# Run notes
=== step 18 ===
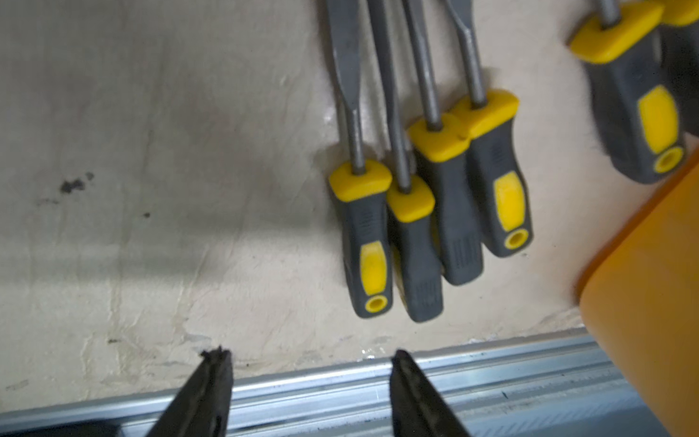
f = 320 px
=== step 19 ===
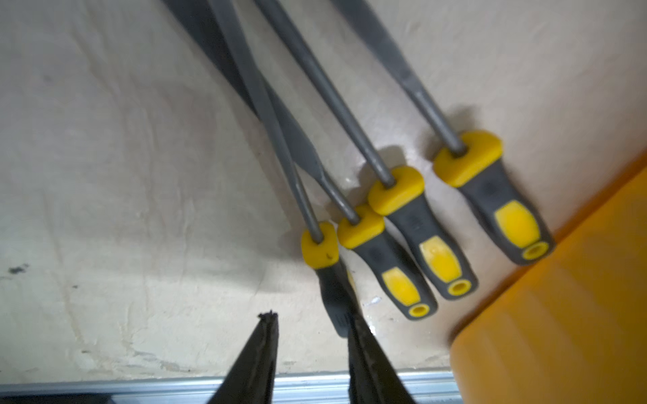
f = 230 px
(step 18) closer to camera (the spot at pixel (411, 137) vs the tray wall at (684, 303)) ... the spot at pixel (411, 137)
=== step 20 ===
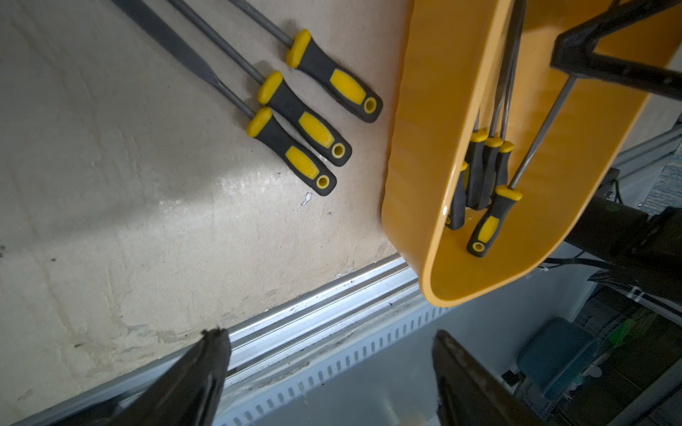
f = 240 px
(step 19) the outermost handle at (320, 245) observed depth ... 7.7 cm
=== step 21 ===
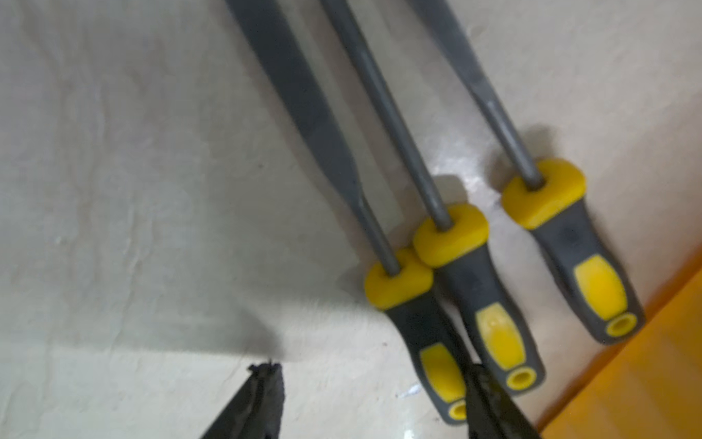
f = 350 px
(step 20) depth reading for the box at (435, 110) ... 11.7 cm
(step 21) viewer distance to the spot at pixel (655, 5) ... 5.9 cm
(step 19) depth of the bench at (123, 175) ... 6.9 cm
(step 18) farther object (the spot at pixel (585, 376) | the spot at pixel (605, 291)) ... the spot at pixel (585, 376)
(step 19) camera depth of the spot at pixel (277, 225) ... 8.4 cm
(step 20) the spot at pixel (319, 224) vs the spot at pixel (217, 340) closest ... the spot at pixel (217, 340)
